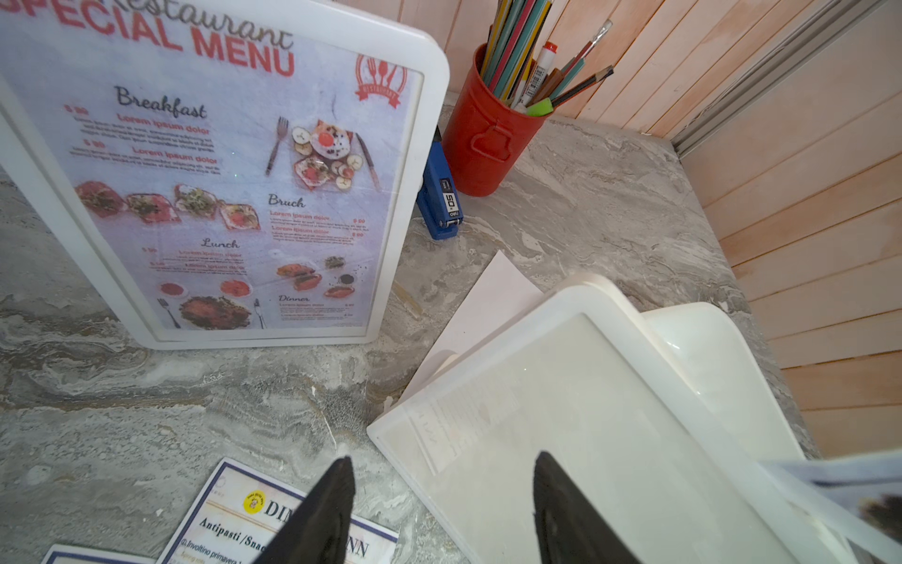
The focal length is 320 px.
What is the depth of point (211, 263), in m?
0.178
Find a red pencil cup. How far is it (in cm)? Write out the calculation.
Location: (486, 137)
Opposite edges: (456, 105), (521, 152)
Apparent size = sqrt((521 - 456)^2 + (152 - 105)^2) = 80 px
Physical size: about 8.1 cm
Distance from the camera = focal length * physical size / apparent size = 320 * 8.1 / 80 = 32.4 cm
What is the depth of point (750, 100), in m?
0.551
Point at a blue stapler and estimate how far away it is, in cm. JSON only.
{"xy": [437, 198], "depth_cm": 32.3}
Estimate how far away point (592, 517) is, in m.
0.069
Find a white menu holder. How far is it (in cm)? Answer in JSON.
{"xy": [571, 384], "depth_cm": 11.2}
